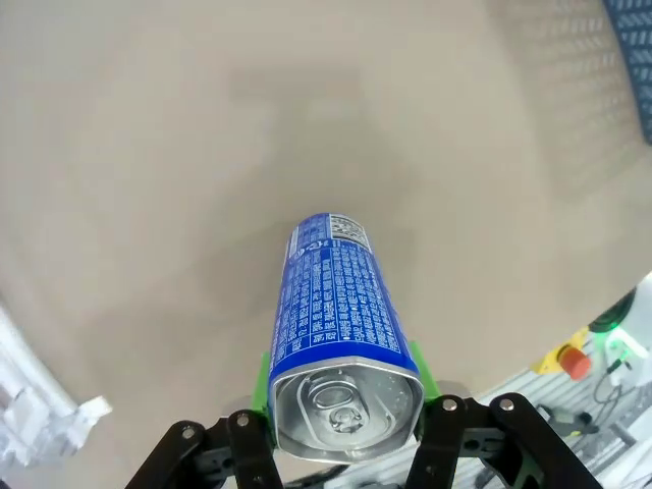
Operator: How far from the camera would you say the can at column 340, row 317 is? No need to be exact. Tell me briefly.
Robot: 0.12 meters.
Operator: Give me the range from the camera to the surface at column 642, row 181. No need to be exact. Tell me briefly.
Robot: Roughly 0.28 meters.
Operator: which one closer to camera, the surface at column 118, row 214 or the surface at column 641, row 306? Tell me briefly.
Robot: The surface at column 118, row 214 is closest.
